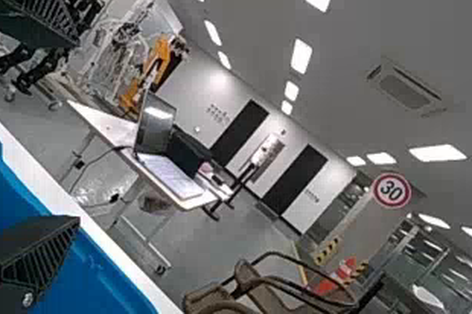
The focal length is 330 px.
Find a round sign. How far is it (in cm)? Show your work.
Pixel: (390, 188)
Edge pixels: (373, 191), (410, 191)
Size in pixels = 410 - 373 = 37 px
Physical size: about 47.6 cm
Depth = focal length * physical size / size in pixels = 330 * 47.6 / 37 = 424.5 cm
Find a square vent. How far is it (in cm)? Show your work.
Pixel: (399, 84)
Edge pixels: (375, 67), (438, 112)
Size in pixels = sqrt((438 - 375)^2 + (112 - 67)^2) = 77 px
Physical size: about 83.4 cm
Depth = focal length * physical size / size in pixels = 330 * 83.4 / 77 = 357.4 cm
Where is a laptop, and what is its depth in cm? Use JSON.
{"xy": [159, 112], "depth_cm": 131.6}
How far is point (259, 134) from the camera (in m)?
8.913
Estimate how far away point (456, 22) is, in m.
2.504
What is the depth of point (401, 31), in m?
3.031
